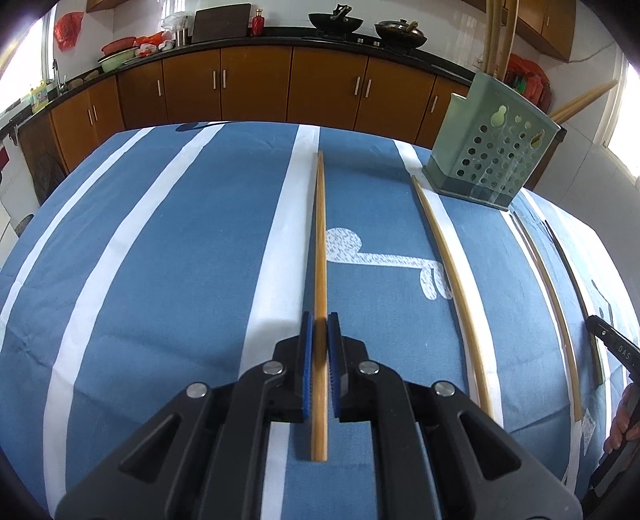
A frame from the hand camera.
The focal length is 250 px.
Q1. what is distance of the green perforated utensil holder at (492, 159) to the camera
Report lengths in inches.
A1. approximately 7.6 inches

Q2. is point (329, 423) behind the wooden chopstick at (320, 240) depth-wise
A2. no

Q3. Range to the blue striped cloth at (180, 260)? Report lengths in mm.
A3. approximately 142 millimeters

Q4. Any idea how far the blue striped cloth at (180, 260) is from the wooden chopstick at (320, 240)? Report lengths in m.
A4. approximately 0.093 meters

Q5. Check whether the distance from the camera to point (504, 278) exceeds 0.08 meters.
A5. yes

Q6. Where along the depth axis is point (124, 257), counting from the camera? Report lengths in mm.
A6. approximately 134 millimeters

